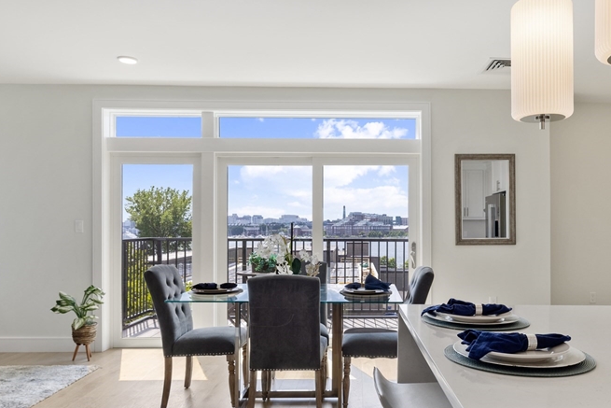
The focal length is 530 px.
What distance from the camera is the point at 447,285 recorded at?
483cm

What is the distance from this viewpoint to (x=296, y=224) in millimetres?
5140

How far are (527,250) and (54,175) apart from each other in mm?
4480

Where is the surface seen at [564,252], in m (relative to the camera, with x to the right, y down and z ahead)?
(2.73, 0.51, 5.25)

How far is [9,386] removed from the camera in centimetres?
398

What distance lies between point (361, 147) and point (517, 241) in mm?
1740

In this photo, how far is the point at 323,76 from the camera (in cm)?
464

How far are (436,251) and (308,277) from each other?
2213 mm

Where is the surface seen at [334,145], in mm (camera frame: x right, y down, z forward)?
(284, -555, 5042)

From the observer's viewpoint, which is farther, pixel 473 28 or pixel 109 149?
pixel 109 149

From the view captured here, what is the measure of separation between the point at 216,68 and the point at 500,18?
2.34 m

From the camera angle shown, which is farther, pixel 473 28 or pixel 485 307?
pixel 473 28

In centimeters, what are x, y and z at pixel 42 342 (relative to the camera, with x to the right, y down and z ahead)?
(-238, 127, 515)

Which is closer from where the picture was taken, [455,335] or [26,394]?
[455,335]

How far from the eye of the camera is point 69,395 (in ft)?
12.5

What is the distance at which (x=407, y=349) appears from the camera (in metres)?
1.94

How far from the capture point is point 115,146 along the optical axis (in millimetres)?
5260

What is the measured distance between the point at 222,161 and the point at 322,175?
97 cm

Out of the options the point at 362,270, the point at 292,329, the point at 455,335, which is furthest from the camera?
the point at 362,270

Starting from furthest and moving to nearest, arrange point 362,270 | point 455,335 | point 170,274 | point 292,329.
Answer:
point 362,270
point 170,274
point 292,329
point 455,335

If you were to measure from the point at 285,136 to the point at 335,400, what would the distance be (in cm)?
259

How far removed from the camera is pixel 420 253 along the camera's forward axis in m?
4.95

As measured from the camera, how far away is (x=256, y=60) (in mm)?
4291
